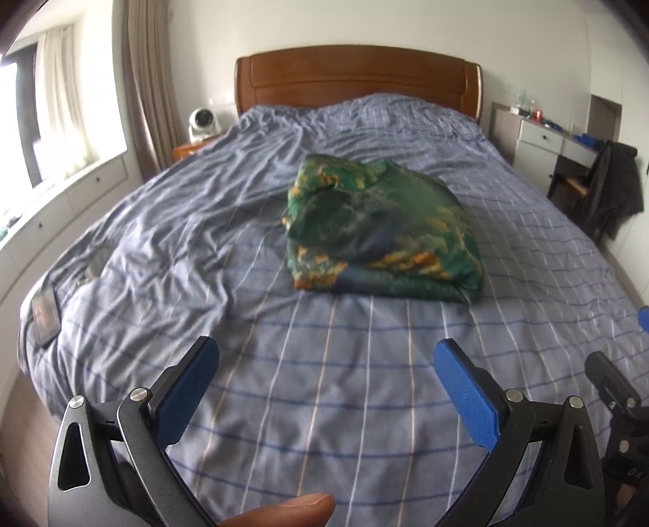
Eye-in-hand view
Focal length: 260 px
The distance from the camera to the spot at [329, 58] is 1338mm.
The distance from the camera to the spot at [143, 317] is 278mm.
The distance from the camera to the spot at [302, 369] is 242mm.
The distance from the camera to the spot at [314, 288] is 318mm.
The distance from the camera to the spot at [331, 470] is 160mm.
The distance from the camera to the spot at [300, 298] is 315mm.
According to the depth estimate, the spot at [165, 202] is 549mm from the camera.
